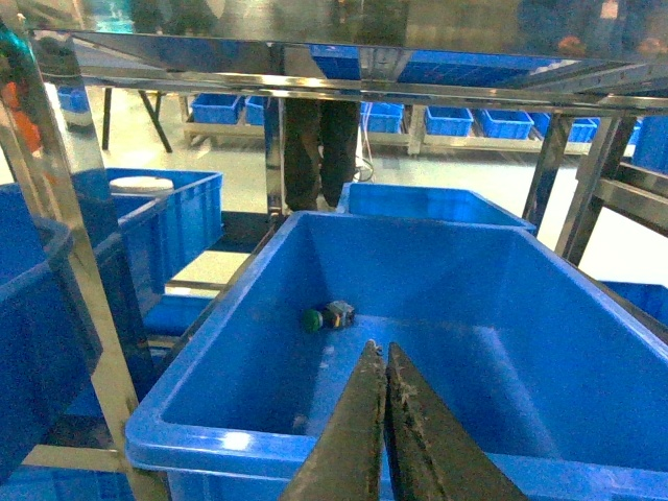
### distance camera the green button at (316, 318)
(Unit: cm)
~63 centimeters

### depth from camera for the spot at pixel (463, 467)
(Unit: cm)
~6 centimeters

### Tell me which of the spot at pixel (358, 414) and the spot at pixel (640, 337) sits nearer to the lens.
the spot at pixel (358, 414)

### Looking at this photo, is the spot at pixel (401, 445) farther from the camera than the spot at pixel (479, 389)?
no

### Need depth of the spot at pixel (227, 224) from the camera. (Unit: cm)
~111 centimeters

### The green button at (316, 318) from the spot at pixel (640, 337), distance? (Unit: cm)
~41 centimeters

